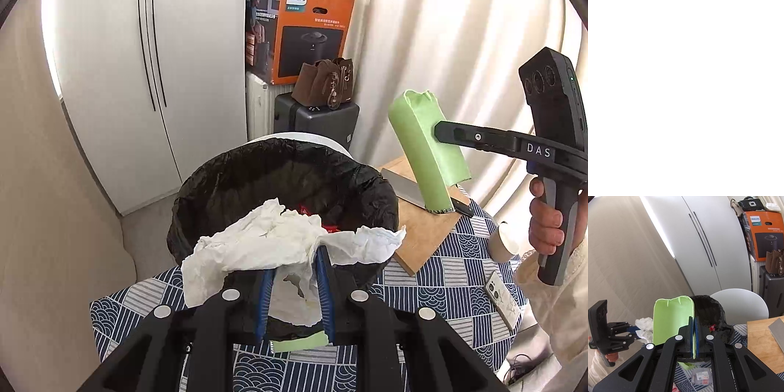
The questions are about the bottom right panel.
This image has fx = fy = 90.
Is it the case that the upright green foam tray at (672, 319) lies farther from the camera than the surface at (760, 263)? no
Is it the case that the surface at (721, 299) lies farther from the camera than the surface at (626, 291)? no
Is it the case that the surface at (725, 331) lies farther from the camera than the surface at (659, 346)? yes
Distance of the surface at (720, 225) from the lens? approximately 0.807 metres
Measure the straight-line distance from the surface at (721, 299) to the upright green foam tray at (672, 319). approximately 0.413 metres
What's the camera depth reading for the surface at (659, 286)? approximately 1.010 metres
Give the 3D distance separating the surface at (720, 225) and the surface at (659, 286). approximately 1.011 metres
